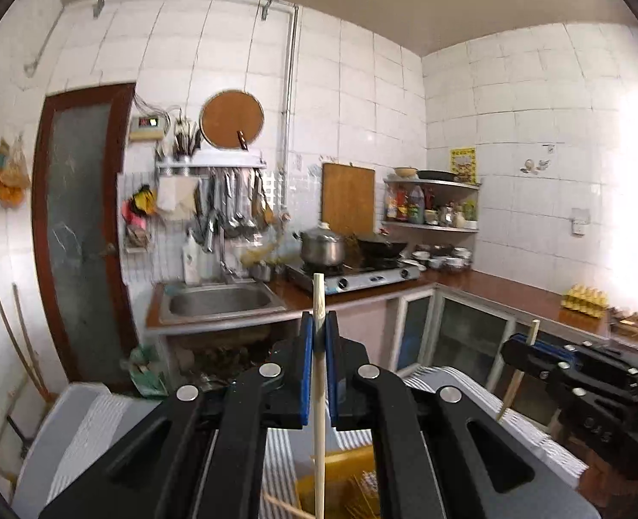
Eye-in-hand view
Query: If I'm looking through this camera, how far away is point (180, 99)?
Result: Around 1.12m.
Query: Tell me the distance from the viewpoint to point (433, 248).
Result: Around 2.04m.
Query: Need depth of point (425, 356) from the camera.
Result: Around 1.56m.
